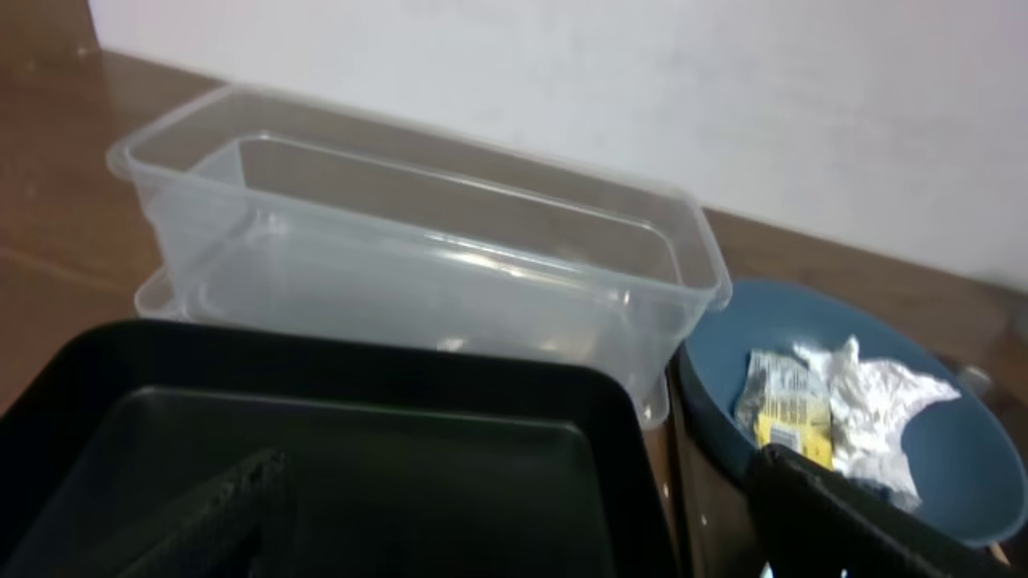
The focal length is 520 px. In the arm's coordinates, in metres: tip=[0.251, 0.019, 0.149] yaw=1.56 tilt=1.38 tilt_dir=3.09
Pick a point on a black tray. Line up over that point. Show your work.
Black tray: pixel (469, 456)
Spot straight below the gripper: below the picture
Gap right in the picture ≈ 0.012 m
Gap up in the picture ≈ 0.111 m
Picture right, in the arm's axes = (cos(yaw), sin(yaw)) = (cos(1.56), sin(1.56)) = (0.011, 1.000)
Picture up, in the arm's axes = (-sin(yaw), cos(yaw)) = (-1.000, 0.011)
Move = gap right · picture right + gap up · picture up = 0.012 · (0.011, 1.000) + 0.111 · (-1.000, 0.011) = (-0.111, 0.013) m
Goal = tip + move = (0.251, 0.019) + (-0.111, 0.013) = (0.140, 0.032) m
Length of the move = √((-0.111)² + 0.013²) = 0.112 m
Lined up before moving (within 0.02 m)? 0.112 ≥ 0.02, so no
